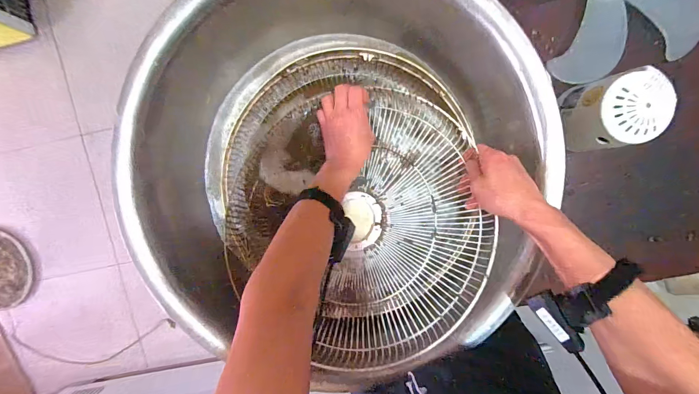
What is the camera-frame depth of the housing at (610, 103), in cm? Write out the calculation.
Edge pixels: (562, 125), (677, 96)
True span across the line of sight ~ 19.0 cm
Apparent span = sqrt((677 - 562)**2 + (125 - 96)**2) = 119 px
Focal length ~ 320 px
Depth = focal length * true span / apparent span = 320 * 19.0 / 119 = 51.1 cm
